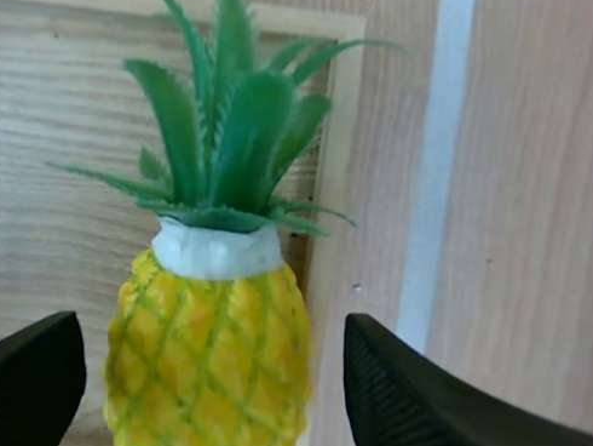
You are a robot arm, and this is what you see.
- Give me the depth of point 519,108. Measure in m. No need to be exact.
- Close to 0.17 m.
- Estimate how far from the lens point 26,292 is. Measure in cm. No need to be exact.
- Looks like 16 cm.
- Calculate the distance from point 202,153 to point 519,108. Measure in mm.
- Looks like 121 mm.
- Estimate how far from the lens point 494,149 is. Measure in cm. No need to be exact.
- Somewhere near 17 cm.
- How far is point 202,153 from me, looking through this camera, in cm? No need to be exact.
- About 10 cm.
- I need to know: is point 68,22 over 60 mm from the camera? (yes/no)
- Yes.
